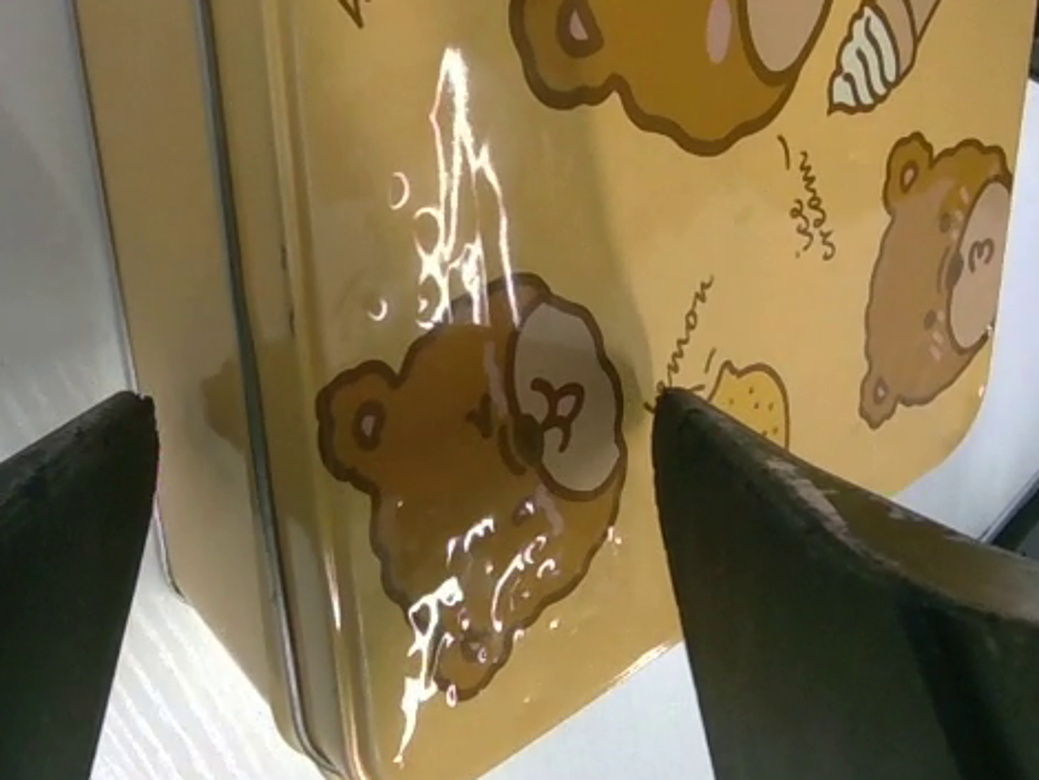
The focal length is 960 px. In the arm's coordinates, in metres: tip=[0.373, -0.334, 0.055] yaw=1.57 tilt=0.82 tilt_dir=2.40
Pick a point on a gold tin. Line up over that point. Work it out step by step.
Gold tin: at (558, 18)
Going straight down, the gripper lands at: (400, 400)
Offset right in the picture ≈ 0.011 m
Offset up in the picture ≈ 0.058 m
Picture right, in the arm's axes = (cos(yaw), sin(yaw)) = (cos(1.57), sin(1.57)) = (0.001, 1.000)
Picture up, in the arm's axes = (-sin(yaw), cos(yaw)) = (-1.000, 0.001)
Move = offset right × picture right + offset up × picture up = 0.011 × (0.001, 1.000) + 0.058 × (-1.000, 0.001) = (-0.058, 0.011) m
Goal = tip + move = (0.373, -0.334) + (-0.058, 0.011) = (0.315, -0.323) m
Length of the move = √((-0.058)² + 0.011²) = 0.059 m
Lined up to begin with (within 0.02 m)? 0.059 ≥ 0.02, so no
